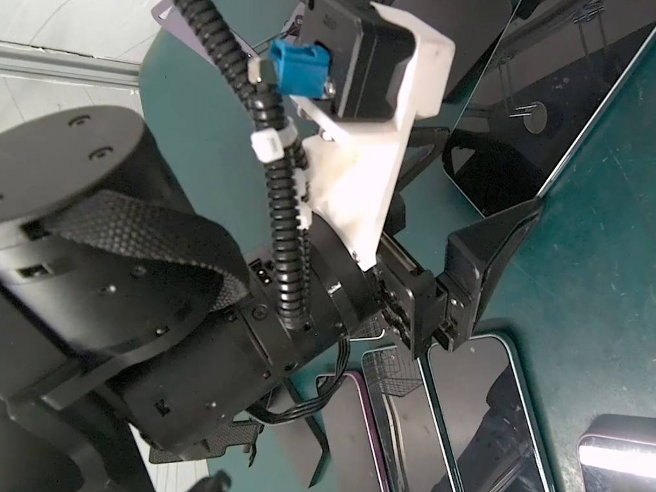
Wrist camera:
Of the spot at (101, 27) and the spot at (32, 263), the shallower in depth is the spot at (32, 263).
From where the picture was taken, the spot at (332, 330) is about 195 mm away.
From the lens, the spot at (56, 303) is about 138 mm away.
